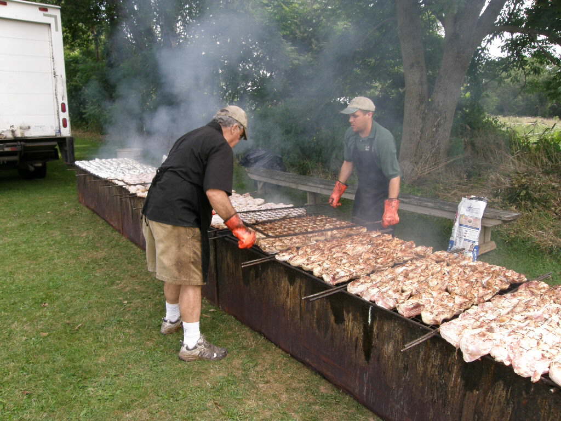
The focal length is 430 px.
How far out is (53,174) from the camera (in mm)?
12078

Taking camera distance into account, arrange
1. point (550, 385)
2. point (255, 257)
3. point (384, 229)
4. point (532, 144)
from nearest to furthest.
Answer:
point (550, 385) < point (255, 257) < point (384, 229) < point (532, 144)

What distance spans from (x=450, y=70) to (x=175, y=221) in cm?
620

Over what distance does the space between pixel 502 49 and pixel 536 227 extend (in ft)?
15.4

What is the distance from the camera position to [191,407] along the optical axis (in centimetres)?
296

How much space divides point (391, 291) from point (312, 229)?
5.28 ft

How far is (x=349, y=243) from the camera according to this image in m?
3.72

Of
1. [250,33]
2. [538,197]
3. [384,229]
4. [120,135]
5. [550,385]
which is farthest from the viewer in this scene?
[120,135]

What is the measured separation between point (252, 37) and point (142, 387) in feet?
29.3

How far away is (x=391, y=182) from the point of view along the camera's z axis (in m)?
4.41

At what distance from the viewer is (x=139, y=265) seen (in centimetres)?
559

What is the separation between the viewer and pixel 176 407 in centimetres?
296

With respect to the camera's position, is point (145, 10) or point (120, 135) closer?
point (145, 10)

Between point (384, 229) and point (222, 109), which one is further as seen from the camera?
point (384, 229)

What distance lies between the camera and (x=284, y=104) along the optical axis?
32.3 ft

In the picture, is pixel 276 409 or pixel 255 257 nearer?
pixel 276 409

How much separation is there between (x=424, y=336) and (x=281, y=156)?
7.47 metres

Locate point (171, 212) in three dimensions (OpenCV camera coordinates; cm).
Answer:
(-81, 2, 322)

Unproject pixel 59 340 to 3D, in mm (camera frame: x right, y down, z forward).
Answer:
(-1924, 1127, 3779)

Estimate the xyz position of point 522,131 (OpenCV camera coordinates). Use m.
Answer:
(4.77, -1.56, 8.55)

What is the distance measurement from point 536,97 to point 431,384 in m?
33.0

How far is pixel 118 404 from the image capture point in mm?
2975

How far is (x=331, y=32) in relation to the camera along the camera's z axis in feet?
31.8
